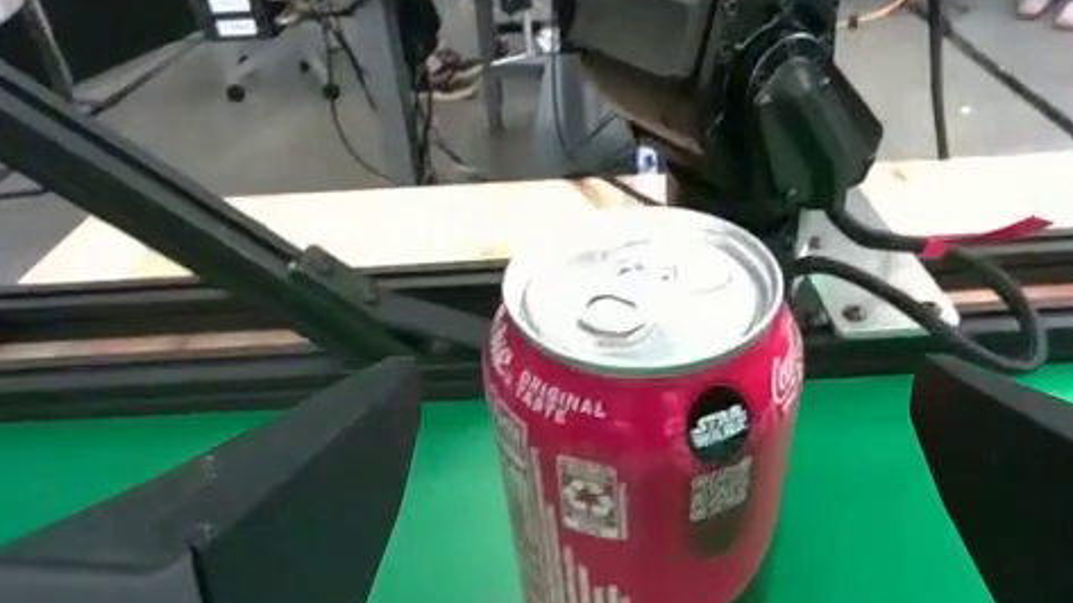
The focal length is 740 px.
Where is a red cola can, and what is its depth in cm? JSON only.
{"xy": [645, 352], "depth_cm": 12.4}
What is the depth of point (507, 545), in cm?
23.4
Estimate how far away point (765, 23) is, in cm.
21.6
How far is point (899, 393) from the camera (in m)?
0.283
